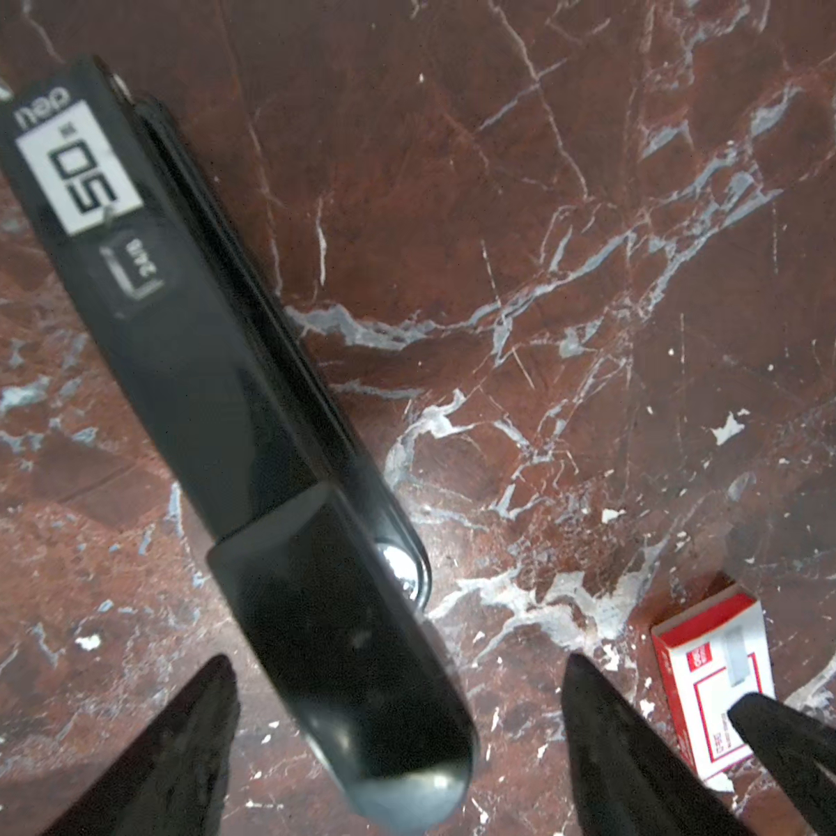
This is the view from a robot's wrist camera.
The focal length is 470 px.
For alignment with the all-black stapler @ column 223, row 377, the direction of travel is left.
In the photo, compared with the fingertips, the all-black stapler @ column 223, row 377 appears higher.
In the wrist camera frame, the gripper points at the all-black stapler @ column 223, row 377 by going up.
